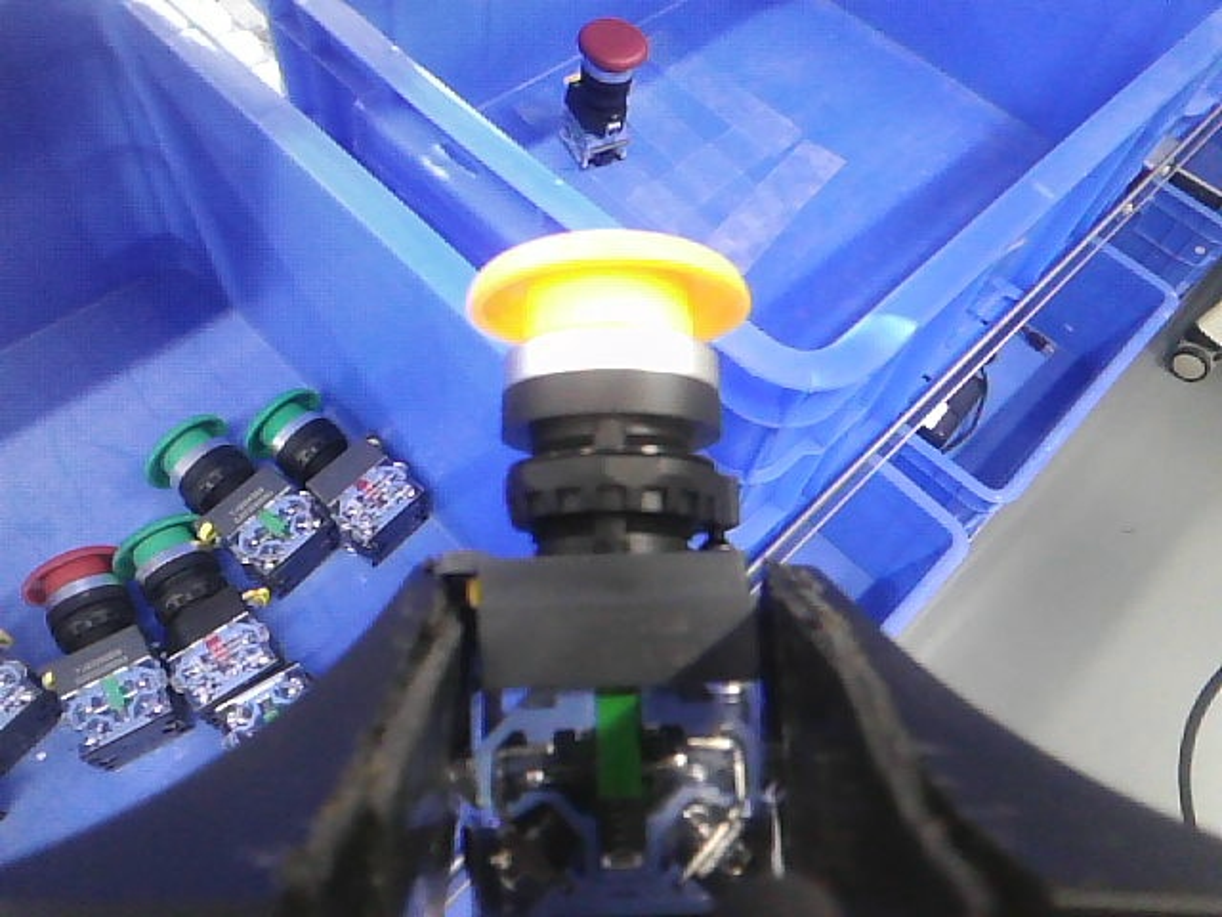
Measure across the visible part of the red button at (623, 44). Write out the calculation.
True span ≈ 3.8 cm
Edge pixels: (579, 44), (648, 44)
Span in pixels = 648 - 579 = 69 px
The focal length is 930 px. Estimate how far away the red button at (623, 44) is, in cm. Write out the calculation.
Depth = focal length · true span / span in pixels = 930 · 3.8 / 69 = 51.2 cm
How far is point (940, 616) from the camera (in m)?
1.30
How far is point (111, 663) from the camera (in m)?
0.34
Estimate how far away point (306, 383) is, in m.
0.44
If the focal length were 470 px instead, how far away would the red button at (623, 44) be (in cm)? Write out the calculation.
Depth = focal length · true span / span in pixels = 470 · 3.8 / 69 = 25.9 cm
